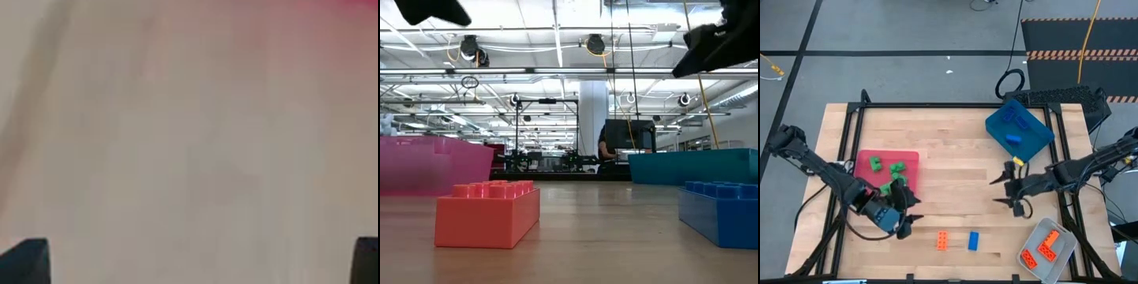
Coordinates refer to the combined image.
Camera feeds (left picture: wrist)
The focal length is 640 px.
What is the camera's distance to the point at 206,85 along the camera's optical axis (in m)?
0.330

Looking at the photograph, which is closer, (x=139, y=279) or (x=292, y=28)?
(x=139, y=279)

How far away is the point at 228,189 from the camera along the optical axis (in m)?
0.297

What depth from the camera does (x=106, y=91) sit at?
1.016ft

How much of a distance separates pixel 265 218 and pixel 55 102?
0.112m

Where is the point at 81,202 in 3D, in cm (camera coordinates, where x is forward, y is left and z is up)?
(27.1, 4.7, -2.6)

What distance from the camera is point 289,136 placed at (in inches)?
12.83

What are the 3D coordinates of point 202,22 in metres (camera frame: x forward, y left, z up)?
(0.357, -0.007, 0.066)

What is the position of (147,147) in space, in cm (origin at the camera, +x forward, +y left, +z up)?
(29.7, 2.0, -0.3)

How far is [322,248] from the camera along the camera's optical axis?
0.293 metres

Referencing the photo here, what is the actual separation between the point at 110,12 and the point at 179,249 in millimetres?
141

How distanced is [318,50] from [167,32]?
3.52 inches

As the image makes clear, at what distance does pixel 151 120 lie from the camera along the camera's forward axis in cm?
30.7

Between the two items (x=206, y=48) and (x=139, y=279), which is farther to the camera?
(x=206, y=48)

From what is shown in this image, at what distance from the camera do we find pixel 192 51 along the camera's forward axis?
342 millimetres

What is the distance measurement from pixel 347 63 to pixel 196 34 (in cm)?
8.9

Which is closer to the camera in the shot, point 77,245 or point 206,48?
point 77,245

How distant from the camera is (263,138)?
1.051 feet

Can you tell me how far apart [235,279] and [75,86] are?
0.390 ft

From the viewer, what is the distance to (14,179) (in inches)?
10.54

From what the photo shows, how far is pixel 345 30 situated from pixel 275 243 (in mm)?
159
